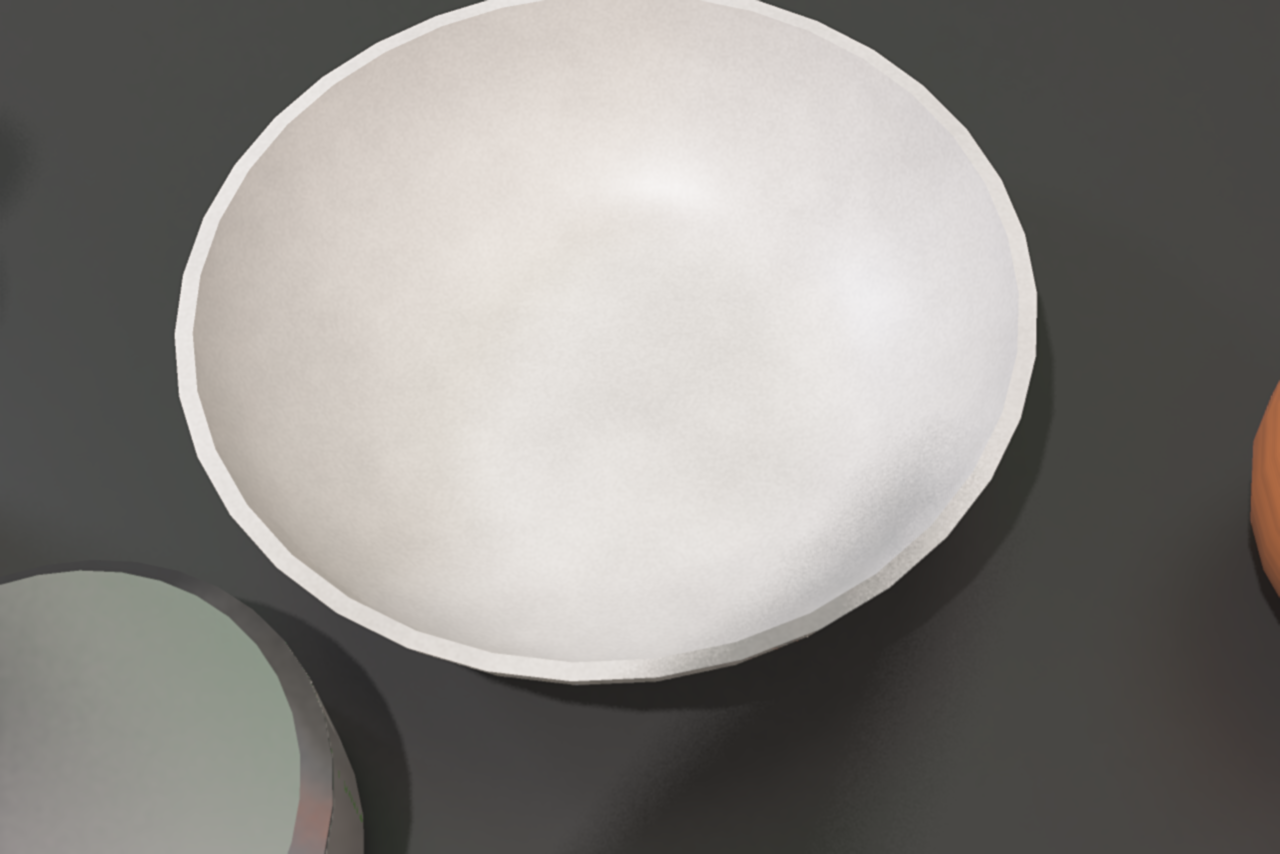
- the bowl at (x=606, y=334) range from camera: 322 millimetres
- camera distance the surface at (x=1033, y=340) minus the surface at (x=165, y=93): -89 millimetres
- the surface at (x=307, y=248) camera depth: 314 millimetres
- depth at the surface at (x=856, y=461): 299 millimetres
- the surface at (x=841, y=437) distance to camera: 305 millimetres
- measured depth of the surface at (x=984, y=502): 304 millimetres
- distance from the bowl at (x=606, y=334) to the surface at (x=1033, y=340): 85 millimetres
